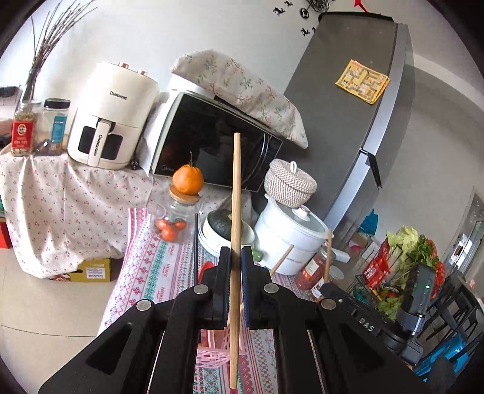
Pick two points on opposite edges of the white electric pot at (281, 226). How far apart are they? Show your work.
Real span ≈ 21.0 cm
Opposite edges: (254, 227), (318, 248)
Span in pixels = √((318 - 254)² + (248 - 227)²) = 67 px
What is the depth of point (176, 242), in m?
0.483
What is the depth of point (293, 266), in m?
0.532
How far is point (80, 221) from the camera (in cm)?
44.0
